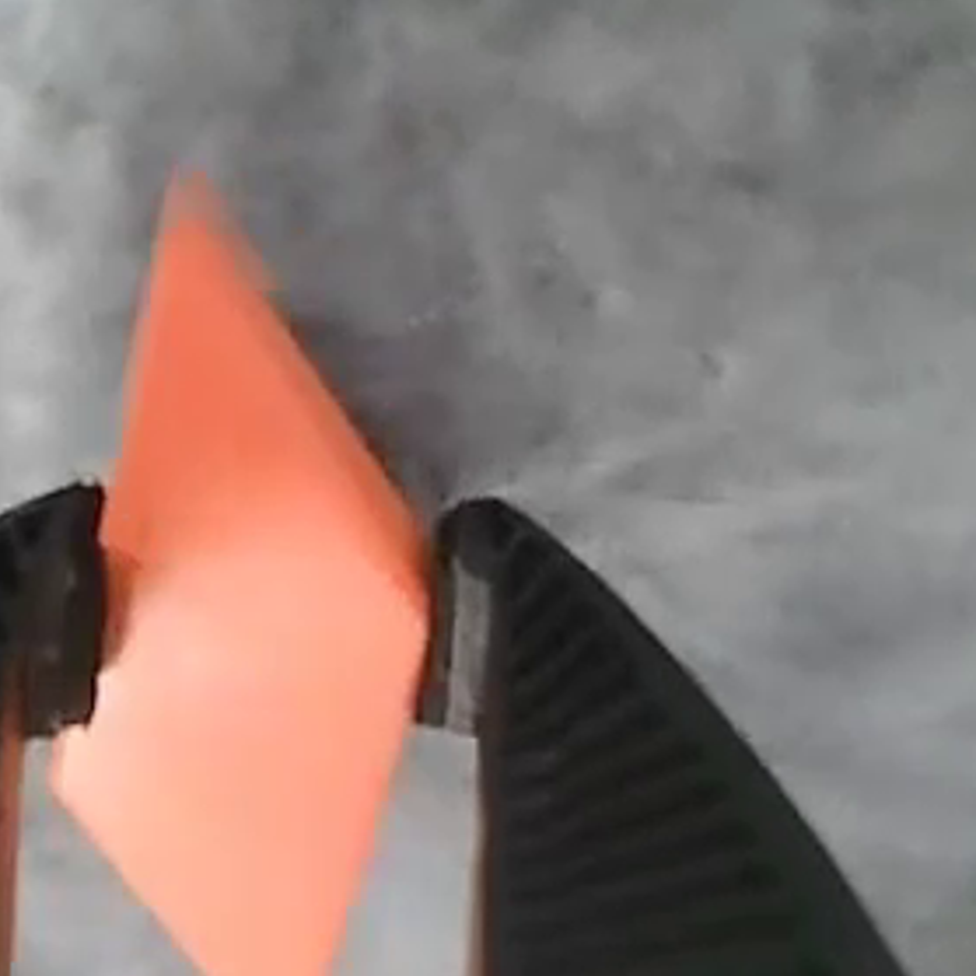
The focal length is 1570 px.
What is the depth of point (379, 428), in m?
0.13
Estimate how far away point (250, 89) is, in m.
0.12
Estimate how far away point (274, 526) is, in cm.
11.6
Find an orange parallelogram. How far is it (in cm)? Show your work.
Position in the image: (257, 683)
Endpoints: (113, 599), (418, 658)
Size in pixels = sqrt((418 - 113)^2 + (658 - 599)^2) = 311 px
Actual size: about 2.4 cm
Distance from the camera = focal length * actual size / size in pixels = 1570 * 2.4 / 311 = 12.1 cm
